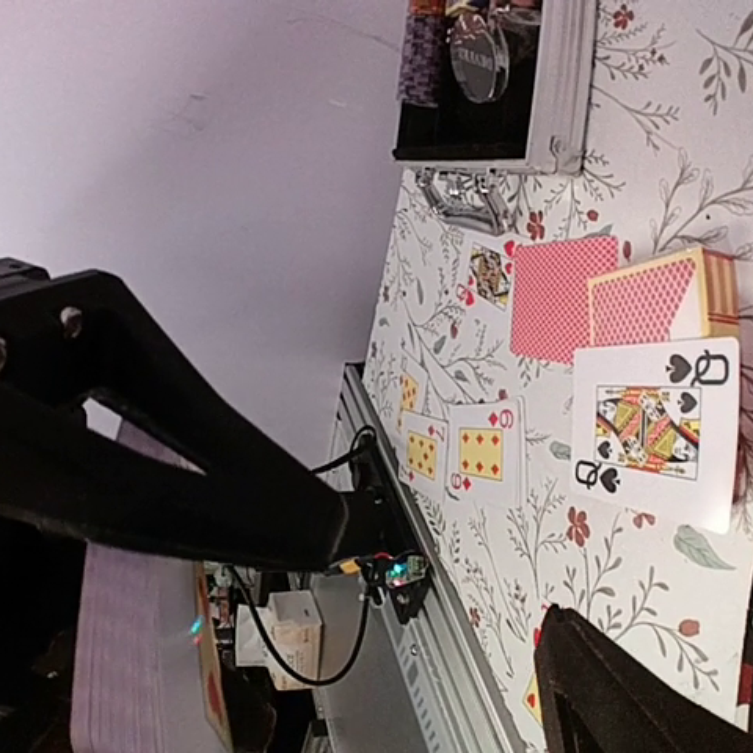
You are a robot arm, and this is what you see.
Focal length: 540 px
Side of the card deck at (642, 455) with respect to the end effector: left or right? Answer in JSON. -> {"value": "right"}
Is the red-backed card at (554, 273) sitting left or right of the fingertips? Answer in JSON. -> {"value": "right"}
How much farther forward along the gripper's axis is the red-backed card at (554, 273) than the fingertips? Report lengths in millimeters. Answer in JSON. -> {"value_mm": 198}
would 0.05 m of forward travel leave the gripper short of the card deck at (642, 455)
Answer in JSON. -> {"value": true}
